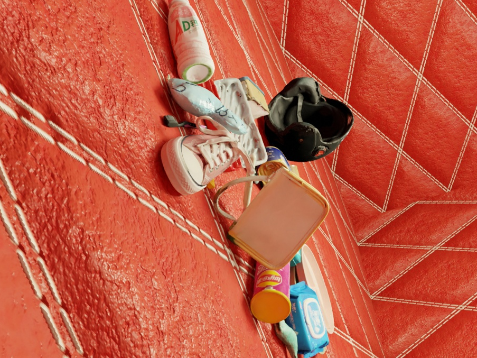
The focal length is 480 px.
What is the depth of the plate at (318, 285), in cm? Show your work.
Endpoints: (301, 248), (333, 332)
Real span ≈ 22.7 cm
Apparent span = √((333 - 301)² + (332 - 248)²) = 90 px
Distance = focal length · real span / apparent span = 480 · 22.7 / 90 = 121.1 cm
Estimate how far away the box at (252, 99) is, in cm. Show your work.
Endpoints: (246, 76), (263, 116)
Real span ≈ 10.5 cm
Apparent span = √((263 - 246)² + (116 - 76)²) = 43 px
Distance = focal length · real span / apparent span = 480 · 10.5 / 43 = 117.2 cm
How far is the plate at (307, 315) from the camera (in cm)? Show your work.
Endpoints: (295, 283), (315, 355)
Real span ≈ 18.6 cm
Apparent span = √((315 - 295)² + (355 - 283)²) = 75 px
Distance = focal length · real span / apparent span = 480 · 18.6 / 75 = 119.0 cm
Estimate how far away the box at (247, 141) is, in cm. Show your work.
Endpoints: (226, 78), (260, 164)
Real span ≈ 19.5 cm
Apparent span = √((260 - 226)² + (164 - 78)²) = 92 px
Distance = focal length · real span / apparent span = 480 · 19.5 / 92 = 101.7 cm
